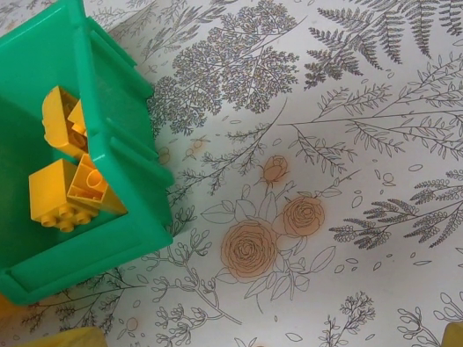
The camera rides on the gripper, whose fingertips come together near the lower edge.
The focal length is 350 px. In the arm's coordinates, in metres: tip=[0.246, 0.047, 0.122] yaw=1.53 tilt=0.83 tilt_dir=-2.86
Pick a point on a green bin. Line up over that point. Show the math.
Green bin: pixel (61, 48)
Where the gripper would land: (339, 335)
Gap right in the image ≈ -0.178 m
Gap up in the image ≈ 0.205 m
Image right, in the arm's axes = (cos(yaw), sin(yaw)) = (cos(1.53), sin(1.53)) = (0.041, 0.999)
Image up, in the arm's axes = (-sin(yaw), cos(yaw)) = (-0.999, 0.041)
Move = gap right · image right + gap up · image up = -0.178 · (0.041, 0.999) + 0.205 · (-0.999, 0.041) = (-0.212, -0.169) m
Target = tip + move = (0.246, 0.047) + (-0.212, -0.169) = (0.034, -0.122) m
Distance to move = √((-0.212)² + (-0.169)²) = 0.271 m
Lined up before the move (within 0.02 m)? 0.271 ≥ 0.02, so no
